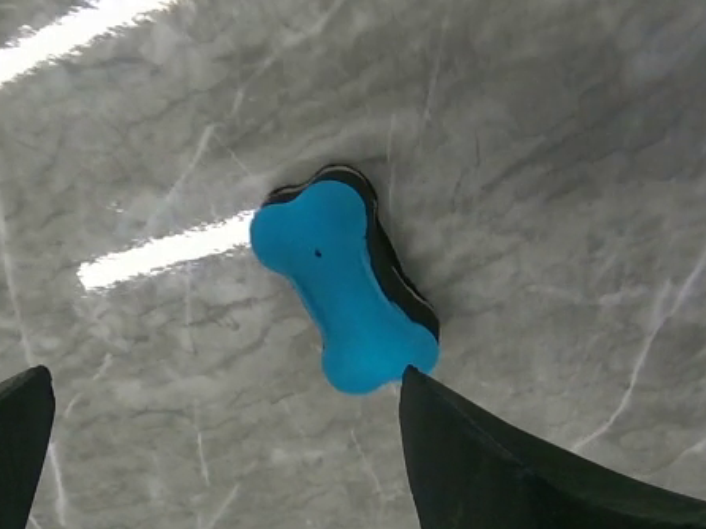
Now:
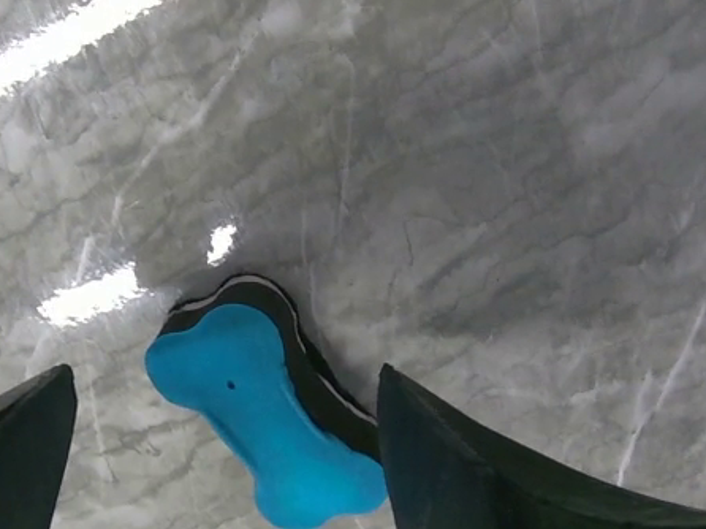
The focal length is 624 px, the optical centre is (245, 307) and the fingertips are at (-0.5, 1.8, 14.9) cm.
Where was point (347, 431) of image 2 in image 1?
[409, 306]
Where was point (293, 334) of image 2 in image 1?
[373, 217]
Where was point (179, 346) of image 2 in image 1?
[279, 216]
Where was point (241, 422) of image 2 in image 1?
[321, 288]
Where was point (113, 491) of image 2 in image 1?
[191, 362]
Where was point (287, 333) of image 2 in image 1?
[370, 211]
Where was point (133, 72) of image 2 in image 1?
out of view
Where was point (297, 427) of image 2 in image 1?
[369, 295]
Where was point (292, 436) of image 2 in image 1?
[363, 304]
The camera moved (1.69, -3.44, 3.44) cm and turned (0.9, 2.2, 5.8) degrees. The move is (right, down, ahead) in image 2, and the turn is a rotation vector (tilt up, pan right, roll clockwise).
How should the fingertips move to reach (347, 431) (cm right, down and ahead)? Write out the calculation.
Same point in image 1: (409, 306)
Lens distortion: small
Without the rotation = (409, 306) rotated by (-0.9, -2.2, -5.8) degrees = (383, 301)
Disparity in y = 301 − 431 = -130 px
Pixels from centre = 301 − 307 = -6 px
Depth = (focal length × move down − pixels from centre × move ahead) / disparity = (624 × (-3.44) − (-6) × 3.44) / (-130) = (-2146.56 − (-20.64)) / (-130) = -2125.92 / (-130) = 16.4 cm
Right of the camera = (x − centre x) × depth / focal length = (347 − 245) × 16.4 / 624 = 2.7 cm
Down from the camera = (y − centre y) × depth / focal length = (431 − 307) × 16.4 / 624 = 3.3 cm
Offset = (right, down, depth) − fingertips = (2.7, 3.3, 16.4) − (-0.5, 1.8, 14.9) = (3.2, 1.5, 1.5) cm
Would the fingertips close on that exact spot? no
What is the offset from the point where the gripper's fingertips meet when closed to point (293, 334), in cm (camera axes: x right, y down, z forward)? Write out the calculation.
Same point in image 1: (373, 217)
Lens distortion: small
Without the rotation = (373, 217) rotated by (-0.9, -2.2, -5.8) degrees = (339, 216)
Disparity in y = 216 − 334 = -118 px
Pixels from centre = 216 − 307 = -91 px
Depth = (focal length × move down − pixels from centre × move ahead) / disparity = (624 × (-3.44) − (-91) × 3.44) / (-118) = (-2146.56 − (-313.04)) / (-118) = -1833.52 / (-118) = 15.5 cm
Right of the camera = (x − centre x) × depth / focal length = (293 − 245) × 15.5 / 624 = 1.2 cm
Down from the camera = (y − centre y) × depth / focal length = (334 − 307) × 15.5 / 624 = 0.7 cm
Offset = (right, down, depth) − fingertips = (1.2, 0.7, 15.5) − (-0.5, 1.8, 14.9) = (1.7, -1.1, 0.6) cm
Would the fingertips close on that exact spot? maybe
